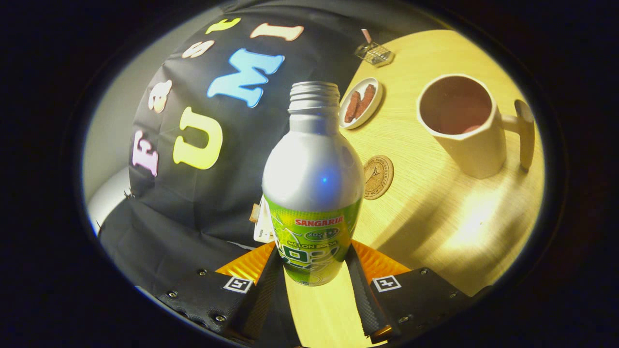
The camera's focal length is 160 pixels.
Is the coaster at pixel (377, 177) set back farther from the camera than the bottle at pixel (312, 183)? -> yes
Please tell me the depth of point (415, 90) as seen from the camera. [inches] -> ~9.7 inches
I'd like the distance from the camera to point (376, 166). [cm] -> ~32.6 centimetres
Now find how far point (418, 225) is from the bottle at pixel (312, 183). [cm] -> ~19.6 centimetres
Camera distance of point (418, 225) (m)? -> ~0.181 metres
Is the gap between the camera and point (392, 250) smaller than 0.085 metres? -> no
